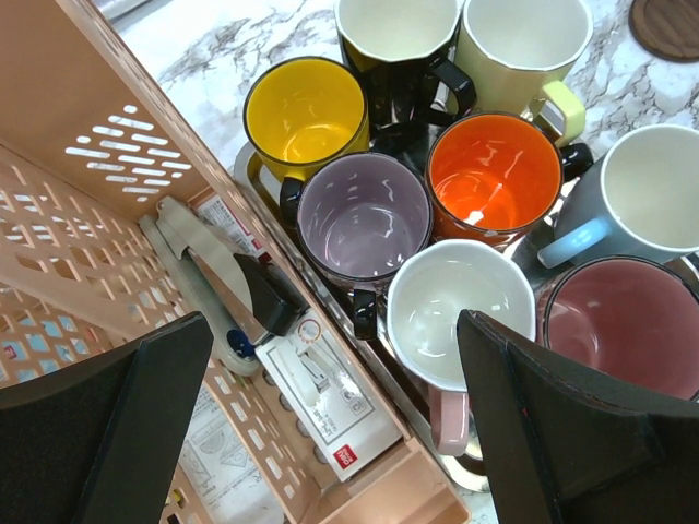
The side of the gripper that the dark brown coaster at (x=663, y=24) is on is the right.
To be level with the dark brown coaster, the gripper must still advance 0.336 meters.
